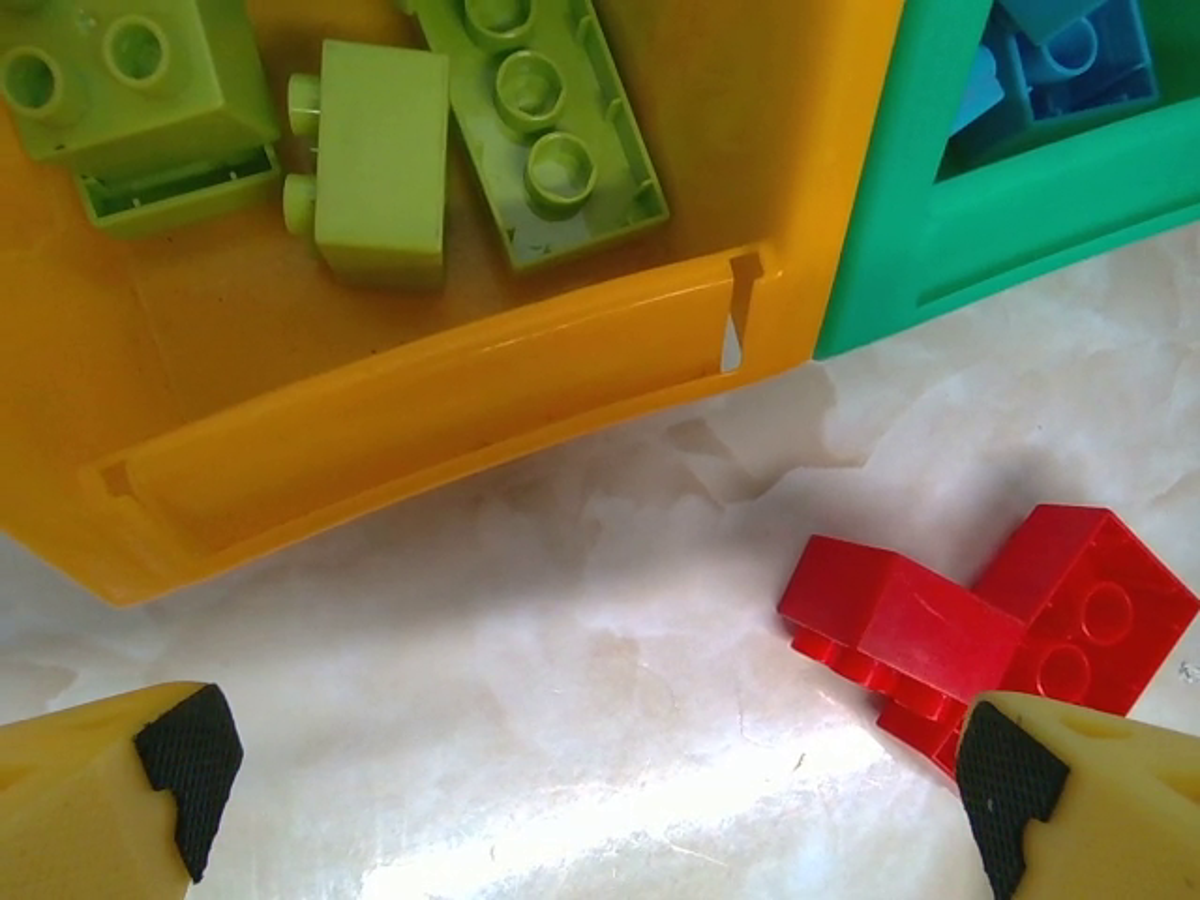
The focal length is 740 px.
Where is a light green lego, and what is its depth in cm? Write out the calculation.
Pixel: (377, 107)
Edge pixels: (362, 286), (370, 46)
Apparent size = √((370 - 362)² + (286 - 46)²) = 240 px
Actual size ≈ 3.9 cm
Distance = focal length · actual size / apparent size = 740 · 3.9 / 240 = 12.0 cm
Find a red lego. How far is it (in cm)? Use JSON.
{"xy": [1073, 617], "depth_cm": 15.1}
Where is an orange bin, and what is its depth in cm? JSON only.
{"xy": [169, 394], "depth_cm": 13.2}
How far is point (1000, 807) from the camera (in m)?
0.086
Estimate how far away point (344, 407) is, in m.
0.102
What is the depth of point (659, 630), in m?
0.156
